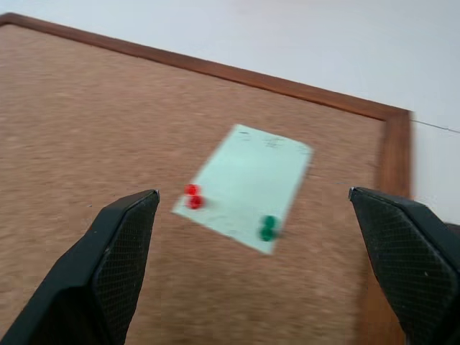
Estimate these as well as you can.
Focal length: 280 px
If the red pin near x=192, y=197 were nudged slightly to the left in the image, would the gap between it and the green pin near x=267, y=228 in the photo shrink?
No
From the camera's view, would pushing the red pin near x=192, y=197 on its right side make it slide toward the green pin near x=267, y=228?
No
